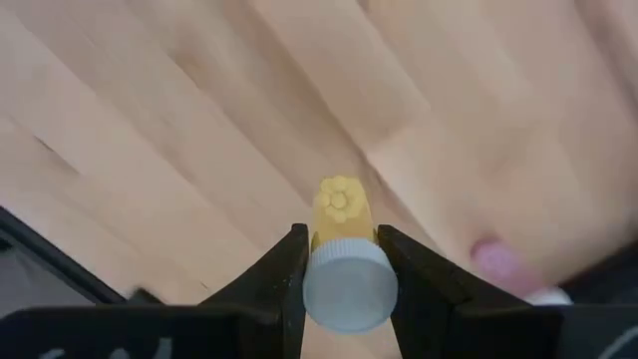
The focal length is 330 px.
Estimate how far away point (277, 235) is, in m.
0.211
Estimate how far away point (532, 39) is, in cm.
16.9
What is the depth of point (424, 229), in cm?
21.1
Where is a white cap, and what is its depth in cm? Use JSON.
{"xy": [351, 284], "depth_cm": 8.1}
